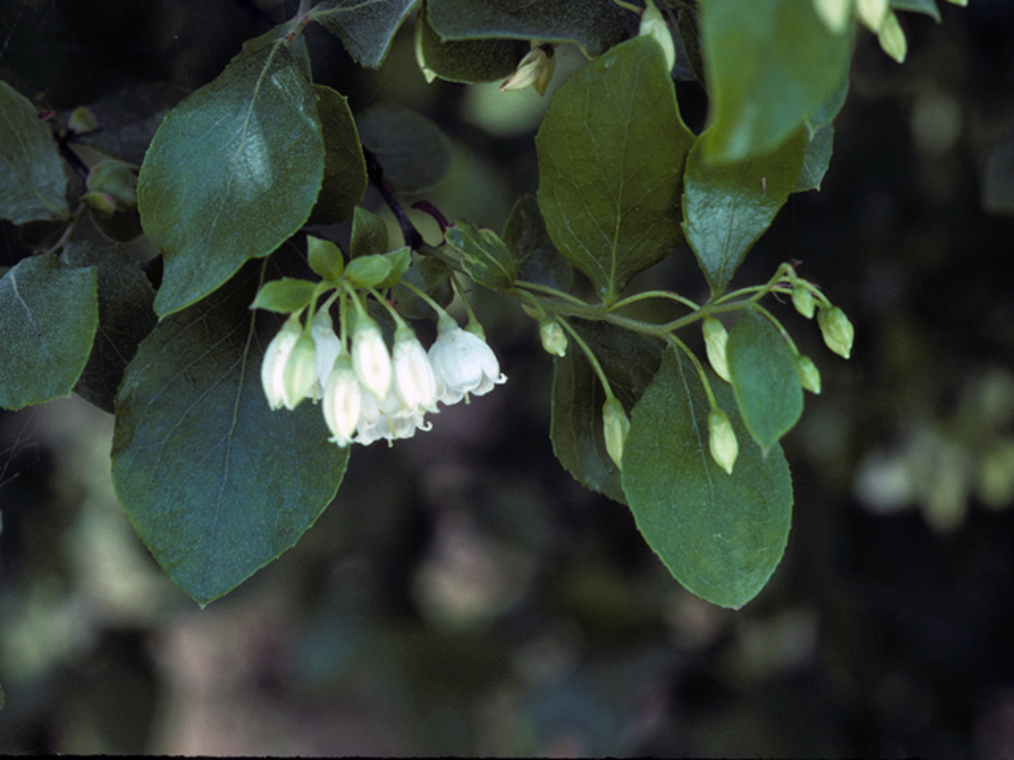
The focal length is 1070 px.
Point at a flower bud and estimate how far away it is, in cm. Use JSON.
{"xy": [371, 357], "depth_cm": 8.2}
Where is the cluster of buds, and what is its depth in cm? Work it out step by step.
Pixel: (376, 376)
Endpoints: (262, 376), (503, 376)
Span in the image = 503 - 262 = 241 px
True span ≈ 1.9 cm
Distance = focal length * true span / span in the image = 1070 * 1.9 / 241 = 8.4 cm
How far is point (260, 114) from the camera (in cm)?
8.4
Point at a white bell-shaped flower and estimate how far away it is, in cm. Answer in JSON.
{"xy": [463, 363], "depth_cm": 9.3}
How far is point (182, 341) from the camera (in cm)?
9.1
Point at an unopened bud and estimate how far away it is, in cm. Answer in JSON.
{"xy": [615, 428], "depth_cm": 9.6}
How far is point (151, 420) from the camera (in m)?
0.090
